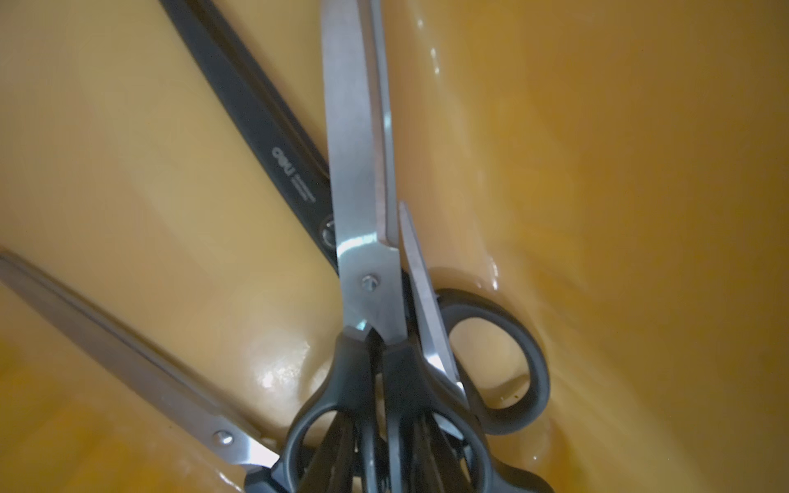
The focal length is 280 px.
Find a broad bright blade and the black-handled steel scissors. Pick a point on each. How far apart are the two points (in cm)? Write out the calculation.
Broad bright blade: at (111, 344), depth ≈ 8.8 cm
Black-handled steel scissors: at (289, 156), depth ≈ 7.1 cm
Gap across the image ≈ 8.0 cm
Depth gap = 8.8 - 7.1 = 1.7 cm
Total distance = √(gap across the image² + depth gap²) = √(8.0² + 1.7²) = 8.2 cm
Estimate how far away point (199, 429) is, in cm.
10.0
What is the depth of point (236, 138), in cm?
7.5
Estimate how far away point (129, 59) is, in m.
0.067
